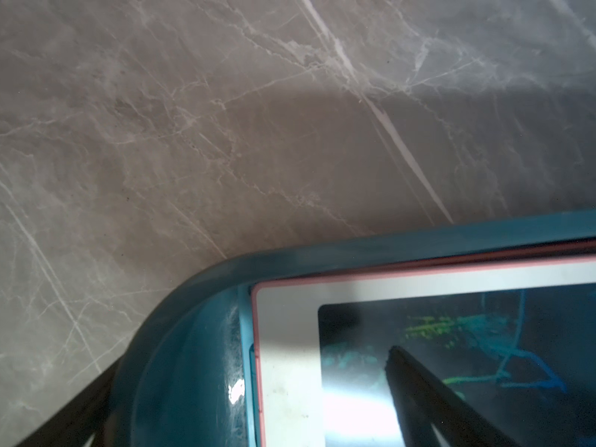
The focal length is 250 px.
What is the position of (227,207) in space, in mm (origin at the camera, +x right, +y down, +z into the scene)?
(-42, -9, 141)

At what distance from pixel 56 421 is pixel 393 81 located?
0.193 metres

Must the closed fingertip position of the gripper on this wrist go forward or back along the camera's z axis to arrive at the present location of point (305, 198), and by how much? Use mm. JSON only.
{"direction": "forward", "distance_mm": 52}

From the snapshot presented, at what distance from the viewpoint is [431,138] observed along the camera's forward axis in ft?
0.517

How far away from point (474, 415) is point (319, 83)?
148 mm

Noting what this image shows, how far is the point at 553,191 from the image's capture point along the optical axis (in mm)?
169

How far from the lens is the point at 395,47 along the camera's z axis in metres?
0.152

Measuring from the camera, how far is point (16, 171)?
12.3 cm

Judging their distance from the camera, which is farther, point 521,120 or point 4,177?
point 521,120

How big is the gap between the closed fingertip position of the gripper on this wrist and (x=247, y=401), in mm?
54

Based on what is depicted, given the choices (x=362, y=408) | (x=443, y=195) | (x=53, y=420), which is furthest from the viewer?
(x=443, y=195)

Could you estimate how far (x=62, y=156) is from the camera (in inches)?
5.00

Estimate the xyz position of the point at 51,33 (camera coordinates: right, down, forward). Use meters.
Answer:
(-0.141, -0.102, 0.124)

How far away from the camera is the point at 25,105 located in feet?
0.404

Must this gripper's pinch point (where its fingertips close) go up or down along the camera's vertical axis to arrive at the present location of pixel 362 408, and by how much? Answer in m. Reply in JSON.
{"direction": "down", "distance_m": 0.032}

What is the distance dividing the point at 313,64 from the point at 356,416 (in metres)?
0.173

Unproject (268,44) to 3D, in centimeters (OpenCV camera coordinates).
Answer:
(-1.8, -9.7, 14.1)

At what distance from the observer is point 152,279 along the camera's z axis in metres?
0.137

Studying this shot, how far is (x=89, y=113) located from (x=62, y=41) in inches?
1.62

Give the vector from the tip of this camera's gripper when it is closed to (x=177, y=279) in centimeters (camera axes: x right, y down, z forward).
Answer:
(-5.9, -1.9, 4.4)

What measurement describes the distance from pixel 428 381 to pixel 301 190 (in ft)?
0.321

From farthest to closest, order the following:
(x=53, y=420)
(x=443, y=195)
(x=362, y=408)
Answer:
(x=443, y=195), (x=362, y=408), (x=53, y=420)

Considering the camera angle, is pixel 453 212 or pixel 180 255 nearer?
pixel 180 255

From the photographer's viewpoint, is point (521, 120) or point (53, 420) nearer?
point (53, 420)

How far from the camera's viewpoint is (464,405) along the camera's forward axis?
7.5cm

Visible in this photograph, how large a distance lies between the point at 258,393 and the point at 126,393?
0.056 meters

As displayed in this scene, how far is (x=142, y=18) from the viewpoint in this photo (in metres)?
0.131
